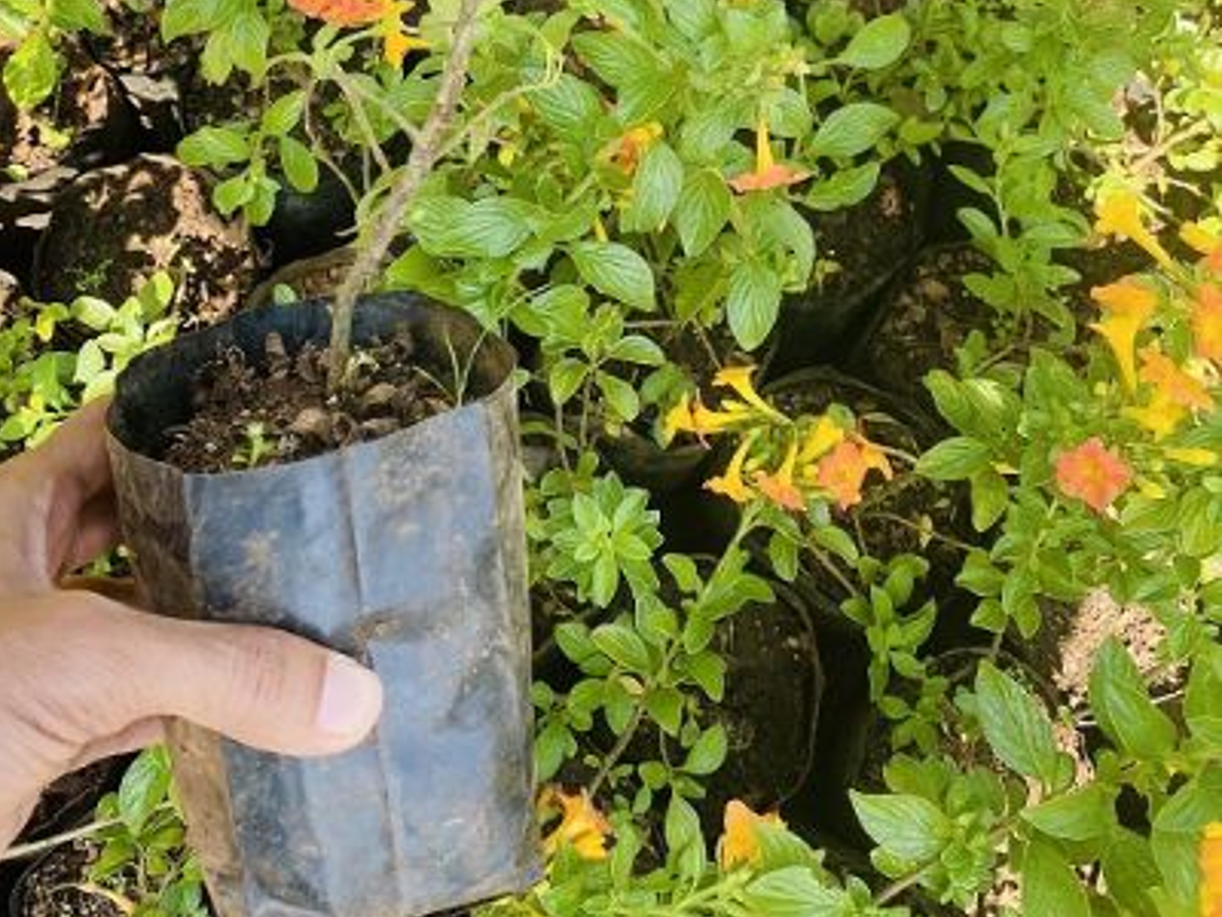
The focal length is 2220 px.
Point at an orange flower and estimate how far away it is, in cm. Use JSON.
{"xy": [1122, 319], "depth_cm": 62.5}
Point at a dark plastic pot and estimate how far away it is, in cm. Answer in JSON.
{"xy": [368, 600], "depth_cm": 49.5}
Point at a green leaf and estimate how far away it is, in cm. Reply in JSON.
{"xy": [1055, 909], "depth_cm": 50.0}
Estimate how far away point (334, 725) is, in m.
0.484
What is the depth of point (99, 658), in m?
0.475
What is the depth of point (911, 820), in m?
0.542
